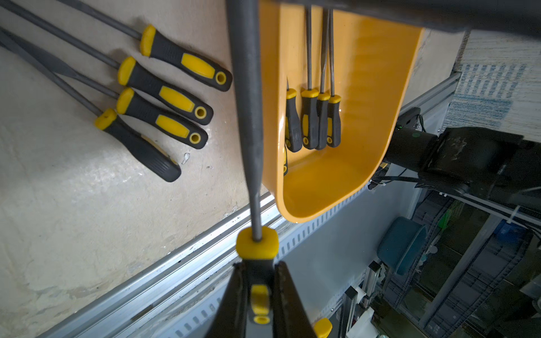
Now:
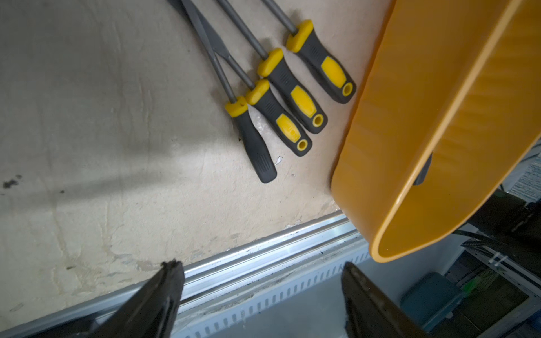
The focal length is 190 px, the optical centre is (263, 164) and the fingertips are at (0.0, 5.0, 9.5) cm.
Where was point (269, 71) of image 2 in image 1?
[125, 79]
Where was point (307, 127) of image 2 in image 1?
[195, 121]
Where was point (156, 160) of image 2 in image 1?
[43, 189]
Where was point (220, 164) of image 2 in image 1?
[121, 175]
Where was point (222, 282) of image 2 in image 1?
[176, 284]
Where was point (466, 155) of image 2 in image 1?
[366, 109]
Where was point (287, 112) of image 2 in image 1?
[169, 111]
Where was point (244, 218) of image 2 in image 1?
[174, 219]
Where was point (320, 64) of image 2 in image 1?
[180, 61]
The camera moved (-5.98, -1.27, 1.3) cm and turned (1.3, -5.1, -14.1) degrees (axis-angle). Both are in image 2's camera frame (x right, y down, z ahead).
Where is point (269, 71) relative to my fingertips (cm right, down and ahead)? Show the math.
Same point in image 1: (125, 79)
Lens distortion: small
Corrected for the turn = (125, 79) rotated by (-1.3, 5.1, 14.1) degrees = (173, 61)
Shift in x = 173 − 269 = -96 px
Pixels from centre = 173 − 263 = -90 px
Depth = (focal length × move right − pixels from centre × move ahead) / shift = (190 × (-5.98) − (-90) × 1.3) / (-96) = (-1136.2 − (-117)) / (-96) = -1019.2 / (-96) = 10.6 cm
Right of the camera ≈ 0.3 cm
Down from the camera ≈ -4.9 cm
From the fingertips = (right, down, depth) − fingertips = (0.3, -4.9, 10.6) − (0.0, 5.0, 9.5) = (0.3, -9.9, 1.1) cm
Between the fingers? no
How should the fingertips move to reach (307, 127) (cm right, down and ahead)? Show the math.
Same point in image 1: (195, 121)
Lens distortion: small
Corrected for the turn = (195, 121) rotated by (-1.3, 5.1, 14.1) degrees = (225, 114)
Shift in x = 225 − 307 = -82 px
Pixels from centre = 225 − 263 = -38 px
Depth = (focal length × move right − pixels from centre × move ahead) / shift = (190 × (-5.98) − (-38) × 1.3) / (-82) = (-1136.2 − (-49.4)) / (-82) = -1086.8 / (-82) = 13.3 cm
Right of the camera ≈ 3.1 cm
Down from the camera ≈ -2.4 cm
From the fingertips = (right, down, depth) − fingertips = (3.1, -2.4, 13.3) − (0.0, 5.0, 9.5) = (3.1, -7.4, 3.8) cm
Between the fingers? no
